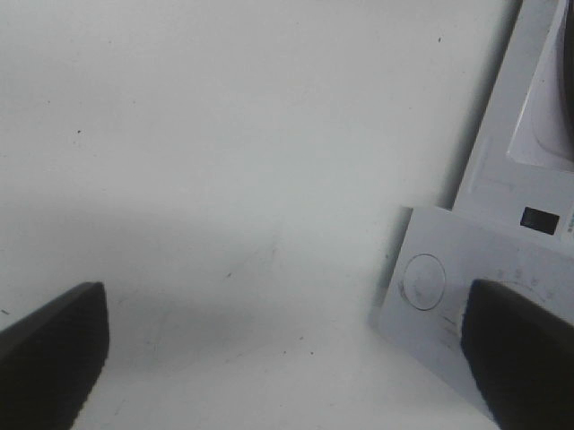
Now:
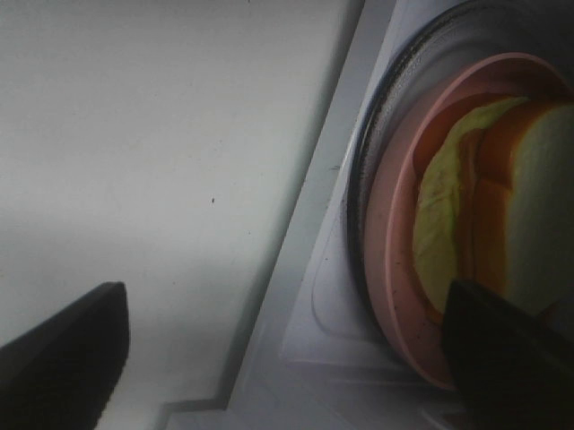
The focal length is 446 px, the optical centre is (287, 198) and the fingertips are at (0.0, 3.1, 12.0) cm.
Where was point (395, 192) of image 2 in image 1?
out of view
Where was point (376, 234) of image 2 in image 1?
out of view
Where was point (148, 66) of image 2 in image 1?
out of view
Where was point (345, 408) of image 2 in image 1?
out of view
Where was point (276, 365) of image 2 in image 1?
[504, 162]
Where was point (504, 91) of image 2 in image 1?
out of view
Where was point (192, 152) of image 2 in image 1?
out of view
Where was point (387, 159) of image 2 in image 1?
out of view
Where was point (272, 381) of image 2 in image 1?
[503, 175]
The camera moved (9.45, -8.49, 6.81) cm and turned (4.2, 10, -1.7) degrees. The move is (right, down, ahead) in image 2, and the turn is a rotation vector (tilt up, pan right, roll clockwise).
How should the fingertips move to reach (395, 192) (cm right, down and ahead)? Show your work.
Match in image 1: out of view, so can't triangulate
Estimated depth ≈ 22.6 cm
Right of the camera = (x − centre x) × depth / focal length = (395 − 287) × 22.6 / 446 = 5.5 cm
Down from the camera = (y − centre y) × depth / focal length = (192 − 198) × 22.6 / 446 = -0.3 cm
From the fingertips = (right, down, depth) − fingertips = (5.5, -0.3, 22.6) − (0.0, 3.1, 12.0) = (5.5, -3.4, 10.6) cm
Between the fingers? no
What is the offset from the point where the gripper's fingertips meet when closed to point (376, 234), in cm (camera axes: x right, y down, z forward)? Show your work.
Match in image 1: out of view, so can't triangulate
Estimated depth ≈ 23.5 cm
Right of the camera = (x − centre x) × depth / focal length = (376 − 287) × 23.5 / 446 = 4.7 cm
Down from the camera = (y − centre y) × depth / focal length = (234 − 198) × 23.5 / 446 = 1.9 cm
From the fingertips = (right, down, depth) − fingertips = (4.7, 1.9, 23.5) − (0.0, 3.1, 12.0) = (4.7, -1.2, 11.5) cm
Between the fingers? no
